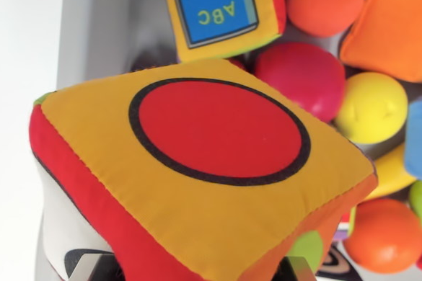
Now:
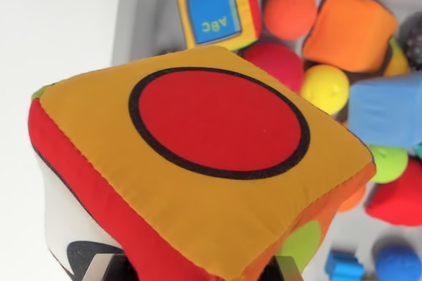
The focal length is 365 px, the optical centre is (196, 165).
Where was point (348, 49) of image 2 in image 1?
[407, 50]
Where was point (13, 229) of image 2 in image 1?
out of view
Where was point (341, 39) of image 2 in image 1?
[397, 36]
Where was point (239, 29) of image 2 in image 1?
[255, 20]
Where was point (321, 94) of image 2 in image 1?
[369, 113]
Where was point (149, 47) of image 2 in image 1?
[126, 48]
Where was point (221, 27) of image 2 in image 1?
[227, 17]
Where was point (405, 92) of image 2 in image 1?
out of view
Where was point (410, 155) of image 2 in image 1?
out of view
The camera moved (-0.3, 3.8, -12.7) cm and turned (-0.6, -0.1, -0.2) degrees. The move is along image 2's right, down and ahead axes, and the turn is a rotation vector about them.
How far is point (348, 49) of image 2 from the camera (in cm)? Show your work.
In image 1: (407, 50)
Lens distortion: small
Without the rotation = (407, 50) rotated by (0.6, 0.1, 0.2) degrees = (409, 46)
Shift in x = 409 - 348 = 61 px
Pixels from centre = 409 - 196 = 213 px
Depth = (focal length × move right - pixels from centre × move ahead) / shift = (365 × (-0.3) - 213 × (-12.7)) / 61 = (-109.5 - (-2705.1)) / 61 = 2595.6 / 61 = 42.6 cm
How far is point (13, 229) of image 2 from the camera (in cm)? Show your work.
In image 1: out of view, so can't triangulate
Estimated depth ≈ 53.6 cm
